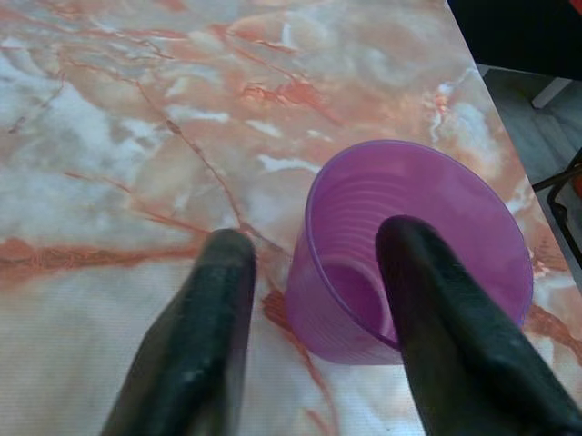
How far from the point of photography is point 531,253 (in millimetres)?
232

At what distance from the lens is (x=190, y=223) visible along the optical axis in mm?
195

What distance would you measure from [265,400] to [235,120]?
0.162 m

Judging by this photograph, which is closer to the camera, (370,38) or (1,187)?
(1,187)

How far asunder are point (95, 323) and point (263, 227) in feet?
0.297

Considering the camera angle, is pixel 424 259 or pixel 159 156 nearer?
pixel 424 259

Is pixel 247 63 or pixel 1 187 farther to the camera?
pixel 247 63

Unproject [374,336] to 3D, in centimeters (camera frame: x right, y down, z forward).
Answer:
(2.2, 3.3, 10.3)

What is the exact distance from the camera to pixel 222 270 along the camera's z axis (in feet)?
0.256

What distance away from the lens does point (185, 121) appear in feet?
0.745

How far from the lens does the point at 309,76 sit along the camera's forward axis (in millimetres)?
272

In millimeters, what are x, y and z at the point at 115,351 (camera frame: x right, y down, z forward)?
(-76, 57, 157)

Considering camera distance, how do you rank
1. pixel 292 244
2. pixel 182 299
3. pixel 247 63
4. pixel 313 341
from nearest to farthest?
pixel 182 299 < pixel 313 341 < pixel 292 244 < pixel 247 63

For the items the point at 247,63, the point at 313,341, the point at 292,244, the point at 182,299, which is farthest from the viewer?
the point at 247,63

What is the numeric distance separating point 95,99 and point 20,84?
4.1cm

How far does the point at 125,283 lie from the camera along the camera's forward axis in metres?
0.172

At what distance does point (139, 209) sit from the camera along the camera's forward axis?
19.2 cm

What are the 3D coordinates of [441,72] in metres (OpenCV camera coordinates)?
(0.123, -0.123, 0.310)

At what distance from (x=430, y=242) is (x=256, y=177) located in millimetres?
145

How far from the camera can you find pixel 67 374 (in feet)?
0.489

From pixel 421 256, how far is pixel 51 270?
164 millimetres

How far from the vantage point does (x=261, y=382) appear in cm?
16.2
